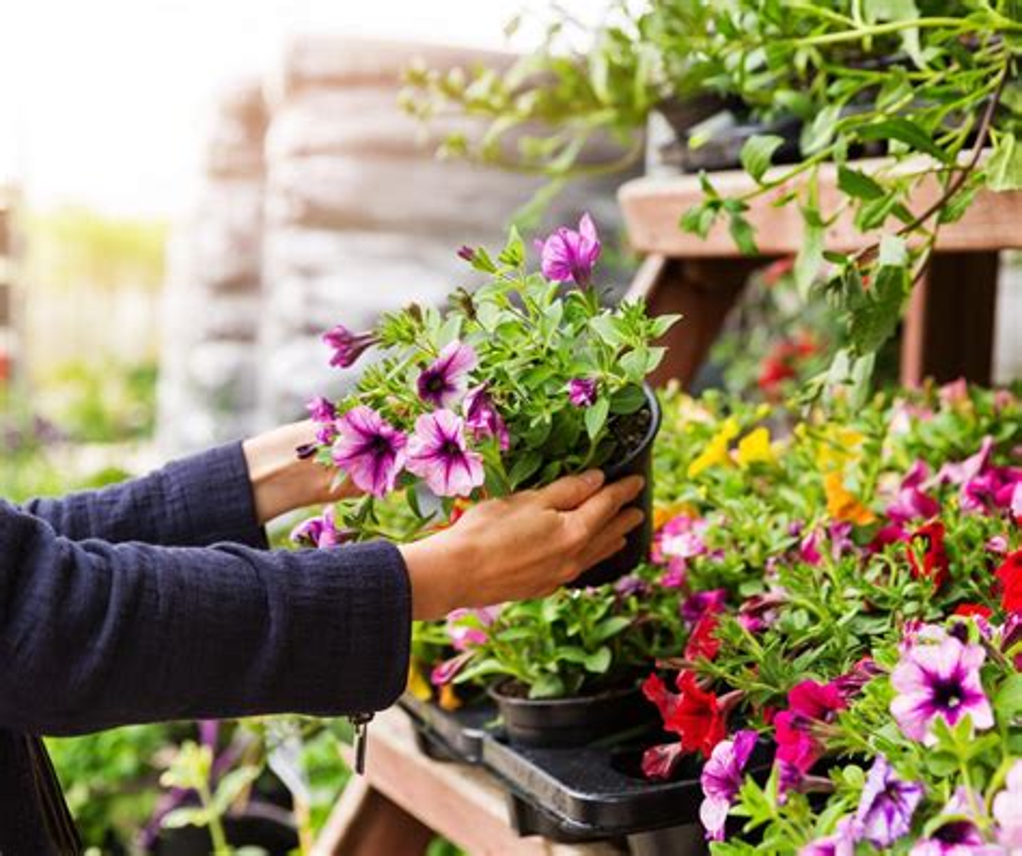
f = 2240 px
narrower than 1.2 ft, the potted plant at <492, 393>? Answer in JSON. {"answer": true}
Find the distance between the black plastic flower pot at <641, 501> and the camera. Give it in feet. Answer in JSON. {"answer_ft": 5.1}
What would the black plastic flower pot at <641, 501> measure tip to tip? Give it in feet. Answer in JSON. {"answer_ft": 0.4}
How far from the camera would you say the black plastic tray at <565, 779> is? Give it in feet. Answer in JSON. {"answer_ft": 5.1}
